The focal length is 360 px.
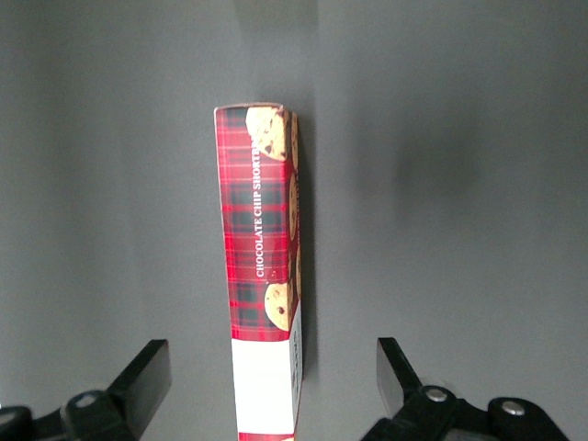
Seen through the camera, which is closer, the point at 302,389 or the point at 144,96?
the point at 144,96

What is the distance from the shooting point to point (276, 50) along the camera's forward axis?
26.9cm

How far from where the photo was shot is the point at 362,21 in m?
0.259

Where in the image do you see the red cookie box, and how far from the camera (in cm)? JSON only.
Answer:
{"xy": [259, 221], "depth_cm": 21.4}

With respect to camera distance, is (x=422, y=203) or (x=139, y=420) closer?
(x=139, y=420)

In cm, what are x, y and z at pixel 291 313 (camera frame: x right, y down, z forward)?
(-0.4, 6.2, 24.8)

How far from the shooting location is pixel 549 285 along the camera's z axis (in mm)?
293

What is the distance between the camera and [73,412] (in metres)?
0.099

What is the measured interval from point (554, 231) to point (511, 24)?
0.160m

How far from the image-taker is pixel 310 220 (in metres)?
0.298

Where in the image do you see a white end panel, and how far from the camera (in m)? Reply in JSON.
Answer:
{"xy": [265, 386], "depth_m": 0.238}

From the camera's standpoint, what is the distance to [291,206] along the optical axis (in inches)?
9.59

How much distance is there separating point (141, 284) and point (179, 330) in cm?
5.6

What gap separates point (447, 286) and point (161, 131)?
0.891 feet

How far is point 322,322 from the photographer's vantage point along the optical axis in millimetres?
318

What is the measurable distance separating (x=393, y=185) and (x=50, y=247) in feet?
1.017

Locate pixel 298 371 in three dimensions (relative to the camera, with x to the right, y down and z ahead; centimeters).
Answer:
(0.1, 11.5, 27.9)

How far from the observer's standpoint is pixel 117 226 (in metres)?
0.314

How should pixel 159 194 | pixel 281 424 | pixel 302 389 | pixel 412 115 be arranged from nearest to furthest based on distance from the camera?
pixel 281 424 < pixel 412 115 < pixel 159 194 < pixel 302 389
